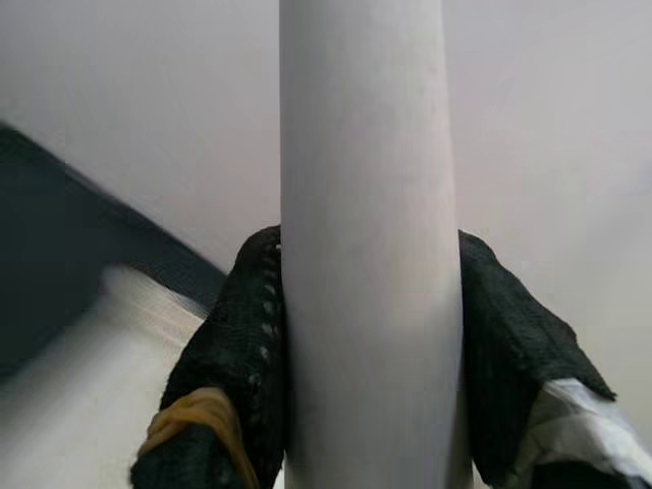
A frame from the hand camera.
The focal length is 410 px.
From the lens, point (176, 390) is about 2.3 inches away.
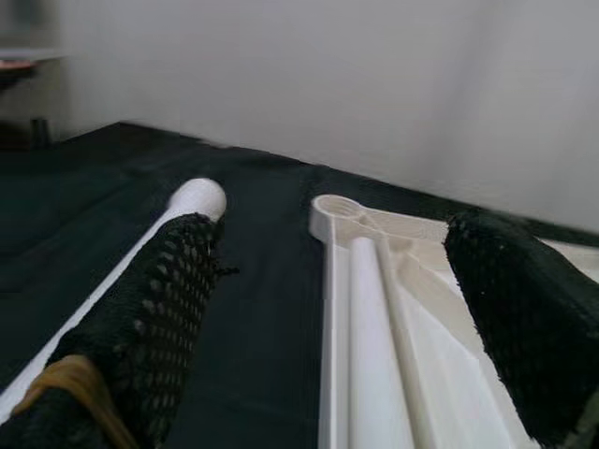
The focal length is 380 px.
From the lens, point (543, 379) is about 2.5 inches away.
